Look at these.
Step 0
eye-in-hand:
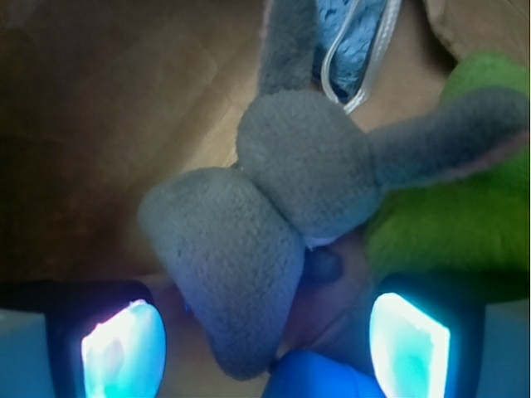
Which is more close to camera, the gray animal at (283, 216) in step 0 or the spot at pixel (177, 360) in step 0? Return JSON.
{"estimate": "gray animal at (283, 216) in step 0"}
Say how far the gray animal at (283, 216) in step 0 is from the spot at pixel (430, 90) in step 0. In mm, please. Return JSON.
{"estimate_mm": 68}
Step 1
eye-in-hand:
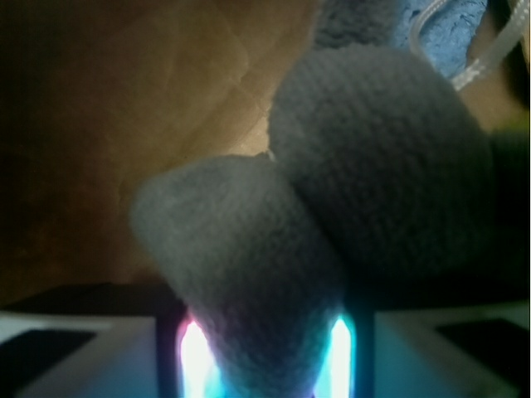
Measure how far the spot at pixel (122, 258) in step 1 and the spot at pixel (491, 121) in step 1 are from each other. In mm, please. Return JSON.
{"estimate_mm": 101}
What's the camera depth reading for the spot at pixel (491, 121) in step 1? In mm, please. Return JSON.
{"estimate_mm": 61}
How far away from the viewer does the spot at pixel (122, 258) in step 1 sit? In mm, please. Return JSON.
{"estimate_mm": 74}
